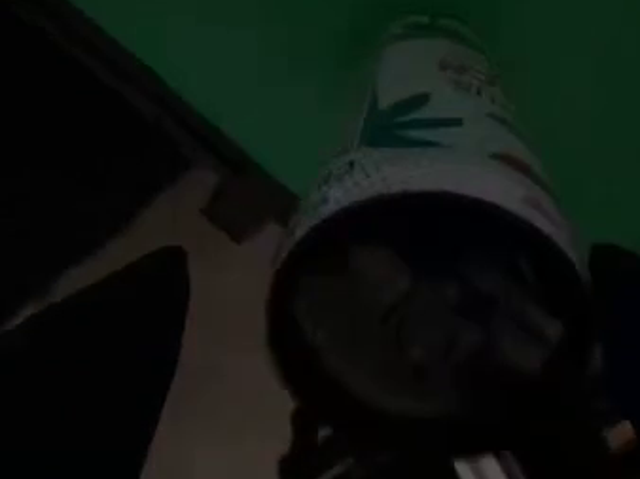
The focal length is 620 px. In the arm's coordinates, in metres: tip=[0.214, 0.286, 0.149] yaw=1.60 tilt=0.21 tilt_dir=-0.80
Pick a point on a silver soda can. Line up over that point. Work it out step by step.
Silver soda can: at (432, 222)
Going straight down, the gripper lands at: (381, 262)
Offset right in the image ~ 0.008 m
Offset up in the image ~ 0.009 m
Image right, in the arm's axes = (cos(yaw), sin(yaw)) = (cos(1.60), sin(1.60)) = (-0.029, 1.000)
Image up, in the arm's axes = (-sin(yaw), cos(yaw)) = (-1.000, -0.029)
Move = offset right * image right + offset up * image up = 0.008 * (-0.029, 1.000) + 0.009 * (-1.000, -0.029) = (-0.009, 0.008) m
Goal = tip + move = (0.214, 0.286) + (-0.009, 0.008) = (0.205, 0.294) m
Length of the move = sqrt((-0.009)**2 + 0.008**2) = 0.012 m
Lined up already (within 0.02 m)? 0.012 < 0.02, so yes
